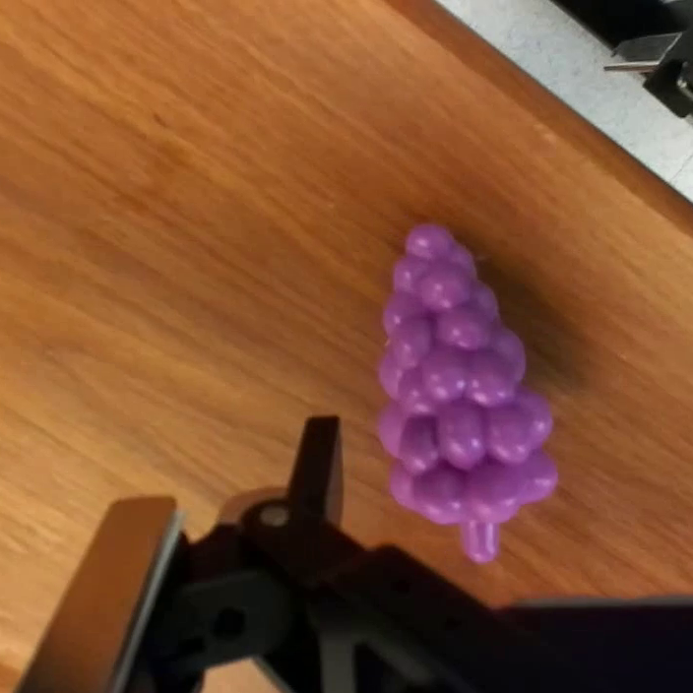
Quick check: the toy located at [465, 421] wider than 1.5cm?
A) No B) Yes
B
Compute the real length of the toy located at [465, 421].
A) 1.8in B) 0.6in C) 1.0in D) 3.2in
D
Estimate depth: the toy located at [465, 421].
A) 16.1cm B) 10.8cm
A
